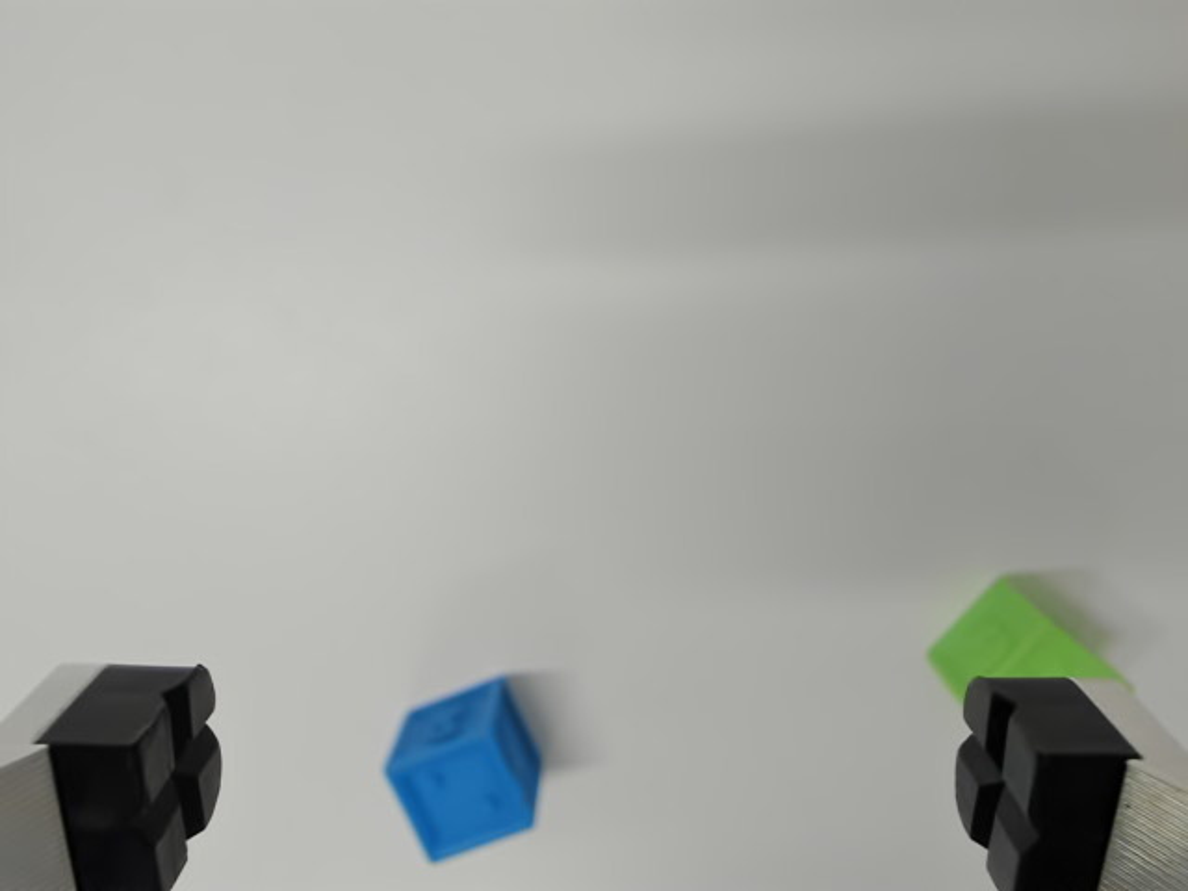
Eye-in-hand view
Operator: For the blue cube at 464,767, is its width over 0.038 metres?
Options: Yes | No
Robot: Yes
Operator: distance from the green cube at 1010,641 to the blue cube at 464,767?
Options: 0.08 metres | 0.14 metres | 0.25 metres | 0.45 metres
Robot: 0.25 metres
